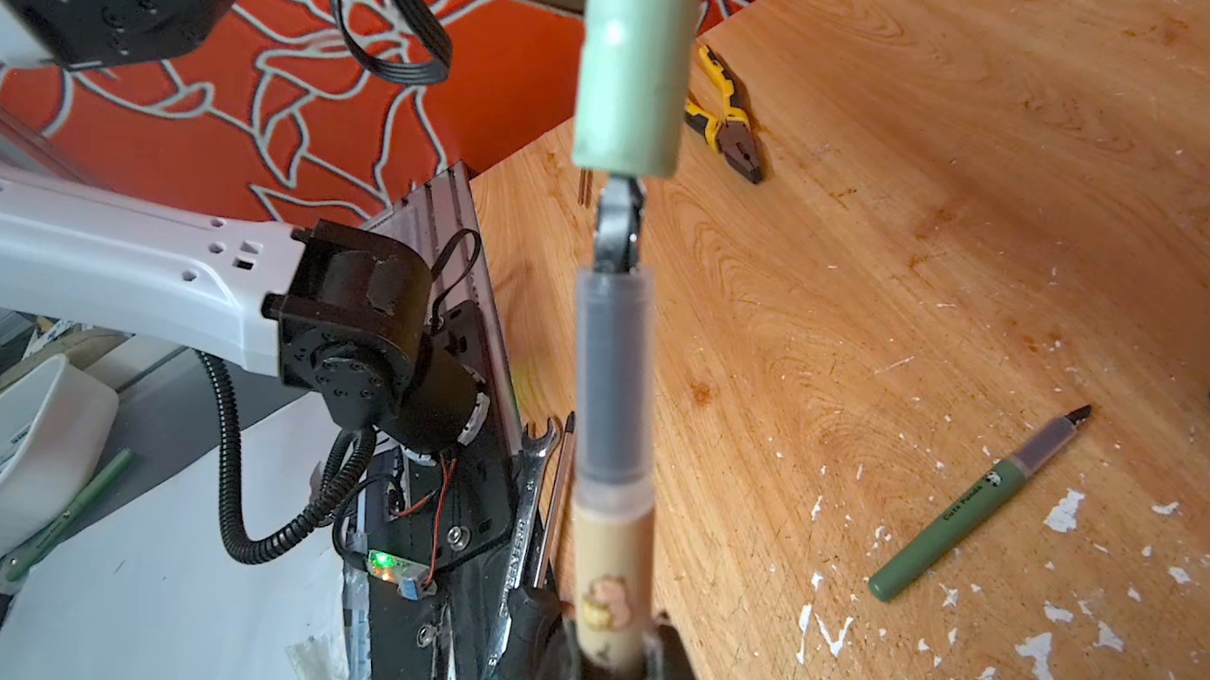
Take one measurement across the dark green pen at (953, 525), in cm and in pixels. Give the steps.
Physical span ≈ 12.3 cm
Edges: (875, 596), (1086, 406)
Span in pixels = sqrt((1086 - 875)^2 + (596 - 406)^2) = 284 px
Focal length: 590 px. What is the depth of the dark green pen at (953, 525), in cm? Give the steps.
Distance = focal length * physical span / span in pixels = 590 * 12.3 / 284 = 25.6 cm
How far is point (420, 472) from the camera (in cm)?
39.5
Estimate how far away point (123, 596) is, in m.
0.463
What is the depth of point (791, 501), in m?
0.295
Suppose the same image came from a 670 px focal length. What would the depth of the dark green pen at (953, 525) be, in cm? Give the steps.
Distance = focal length * physical span / span in pixels = 670 * 12.3 / 284 = 29.0 cm
